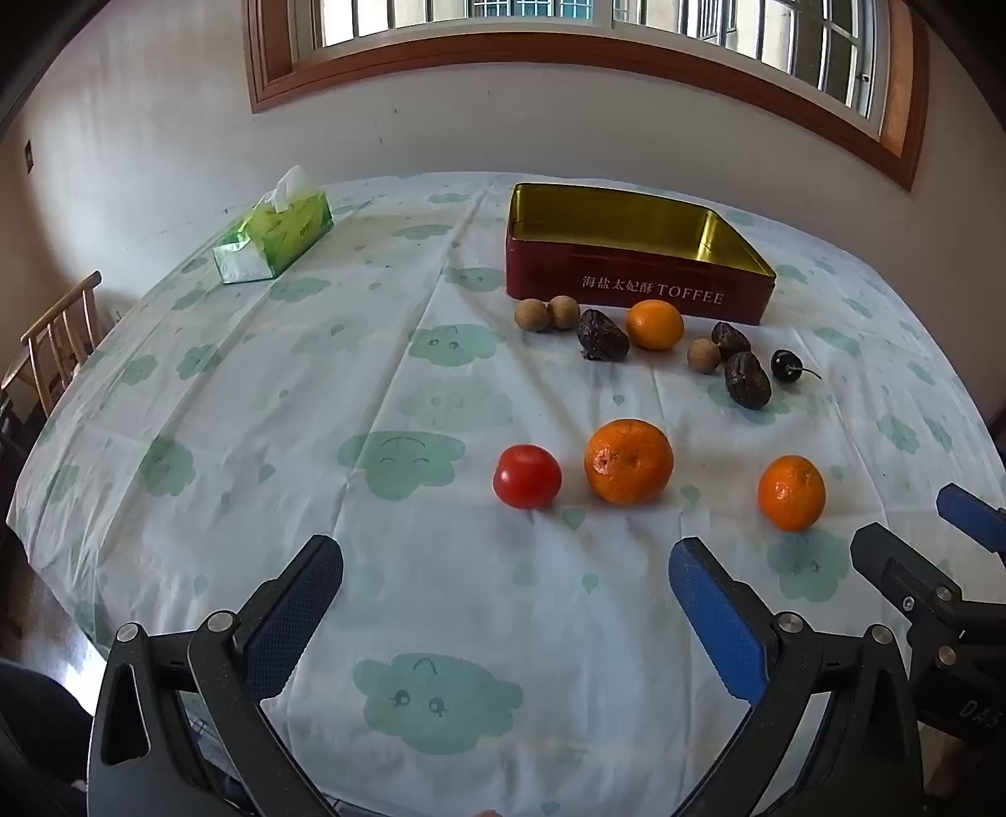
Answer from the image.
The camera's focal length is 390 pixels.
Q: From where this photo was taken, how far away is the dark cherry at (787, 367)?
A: 0.232 metres
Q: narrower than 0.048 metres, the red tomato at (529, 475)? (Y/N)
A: Y
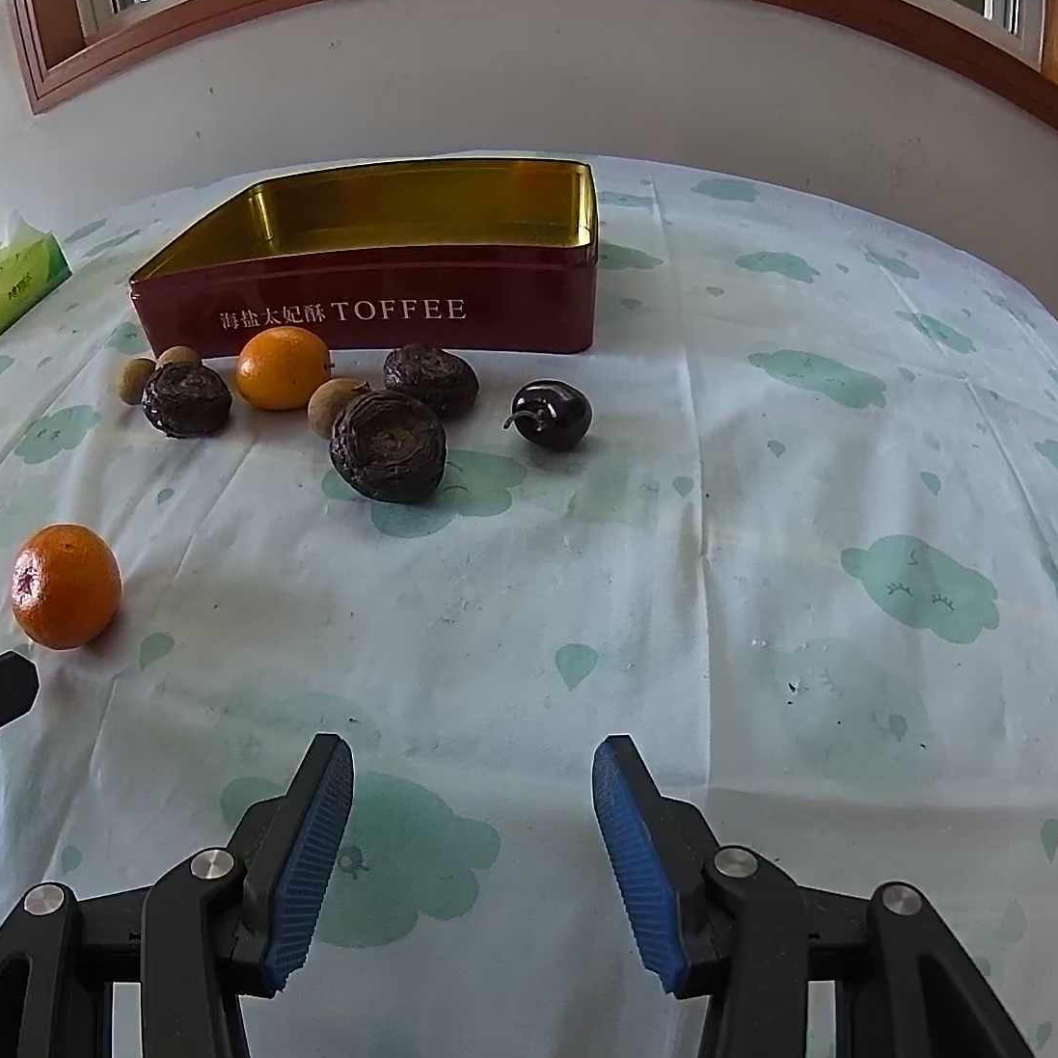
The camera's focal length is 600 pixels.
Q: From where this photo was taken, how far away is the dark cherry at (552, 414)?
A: 0.194 metres
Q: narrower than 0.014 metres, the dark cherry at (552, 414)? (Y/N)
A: N
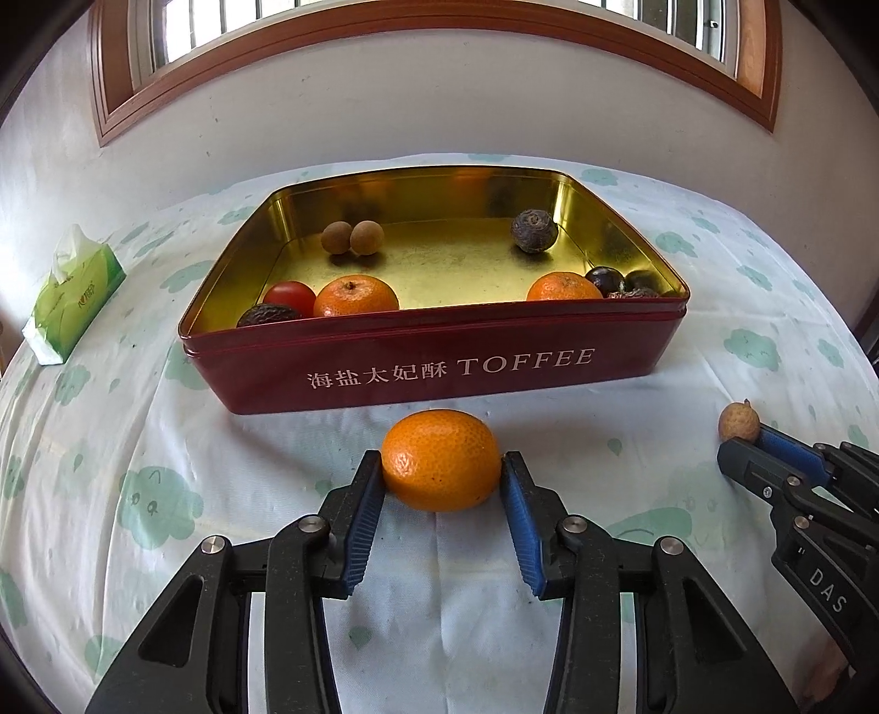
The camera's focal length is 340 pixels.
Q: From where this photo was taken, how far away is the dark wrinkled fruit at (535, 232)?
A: 0.218 metres
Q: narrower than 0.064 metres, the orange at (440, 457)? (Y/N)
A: Y
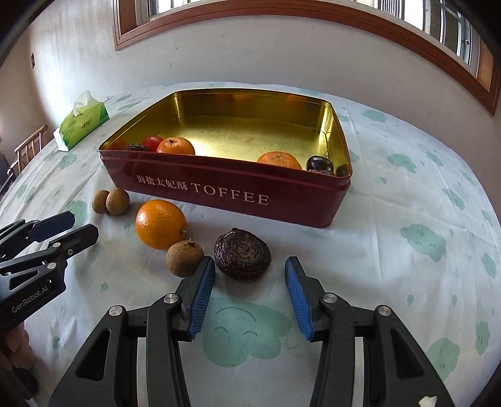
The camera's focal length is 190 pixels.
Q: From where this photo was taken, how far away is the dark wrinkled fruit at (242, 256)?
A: 0.112 metres
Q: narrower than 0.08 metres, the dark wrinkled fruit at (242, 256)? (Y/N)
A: Y
